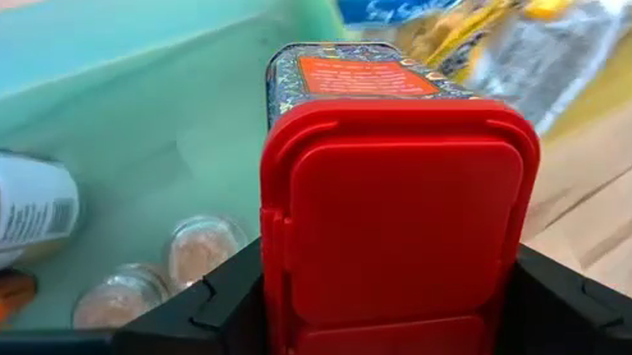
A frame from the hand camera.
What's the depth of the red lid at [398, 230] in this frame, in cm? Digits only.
6.7
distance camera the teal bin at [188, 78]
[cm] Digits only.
26.3
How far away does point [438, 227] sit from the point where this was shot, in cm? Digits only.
6.8
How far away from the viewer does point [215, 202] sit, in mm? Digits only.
261
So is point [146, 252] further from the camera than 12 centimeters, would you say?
Yes.
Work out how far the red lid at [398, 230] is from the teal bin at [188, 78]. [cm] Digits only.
22.8
